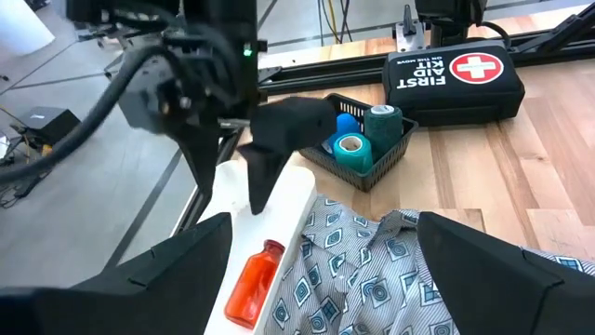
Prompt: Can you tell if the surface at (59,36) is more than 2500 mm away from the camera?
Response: yes

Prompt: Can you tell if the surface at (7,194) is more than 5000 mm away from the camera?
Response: no

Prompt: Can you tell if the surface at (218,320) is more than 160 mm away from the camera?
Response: yes

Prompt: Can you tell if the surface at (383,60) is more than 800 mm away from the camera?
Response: no

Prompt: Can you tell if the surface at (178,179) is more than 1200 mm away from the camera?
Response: yes

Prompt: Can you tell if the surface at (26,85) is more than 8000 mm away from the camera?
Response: no

